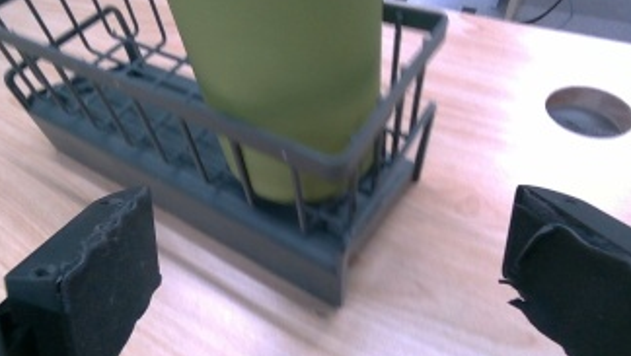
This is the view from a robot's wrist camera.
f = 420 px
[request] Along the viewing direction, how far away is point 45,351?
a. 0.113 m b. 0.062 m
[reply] b.
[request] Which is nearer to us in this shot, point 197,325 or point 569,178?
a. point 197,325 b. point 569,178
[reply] a.
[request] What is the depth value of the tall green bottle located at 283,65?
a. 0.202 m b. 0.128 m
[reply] b.
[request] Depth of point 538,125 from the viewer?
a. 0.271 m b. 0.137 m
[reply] a.
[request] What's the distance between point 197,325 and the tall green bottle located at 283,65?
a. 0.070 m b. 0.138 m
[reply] b.
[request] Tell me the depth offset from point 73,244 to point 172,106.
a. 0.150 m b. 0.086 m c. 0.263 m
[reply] b.
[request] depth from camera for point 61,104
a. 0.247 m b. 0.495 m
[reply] a.
